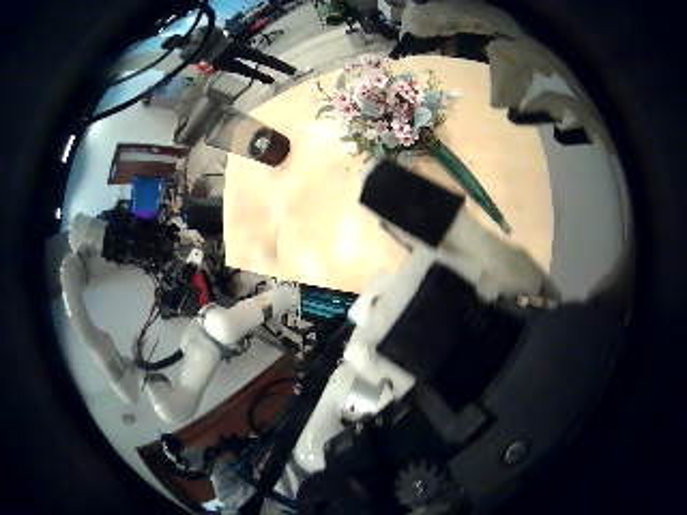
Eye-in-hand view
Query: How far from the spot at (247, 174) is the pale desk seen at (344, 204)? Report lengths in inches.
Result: ~18.2 in
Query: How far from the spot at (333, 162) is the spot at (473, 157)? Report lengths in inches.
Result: ~14.3 in
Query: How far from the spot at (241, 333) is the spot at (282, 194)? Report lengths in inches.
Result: ~17.8 in
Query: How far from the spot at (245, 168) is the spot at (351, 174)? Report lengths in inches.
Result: ~19.0 in
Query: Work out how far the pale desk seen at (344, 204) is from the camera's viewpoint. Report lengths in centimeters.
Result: ~42.5 cm
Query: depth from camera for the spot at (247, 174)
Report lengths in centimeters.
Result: ~57.5 cm
